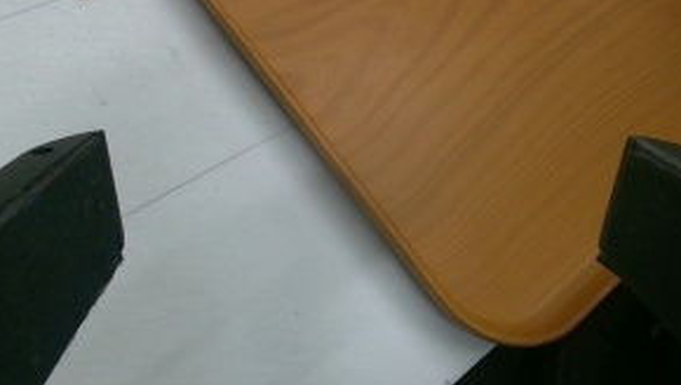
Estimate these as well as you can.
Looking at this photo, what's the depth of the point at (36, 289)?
6.7 centimetres
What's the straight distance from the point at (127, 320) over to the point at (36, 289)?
9.2 centimetres
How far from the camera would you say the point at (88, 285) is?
7.8 centimetres
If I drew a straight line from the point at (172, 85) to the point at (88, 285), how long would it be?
12.5 centimetres
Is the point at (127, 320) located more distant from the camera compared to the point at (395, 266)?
no
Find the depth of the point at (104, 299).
15.2 centimetres
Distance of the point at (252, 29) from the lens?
20.3 centimetres
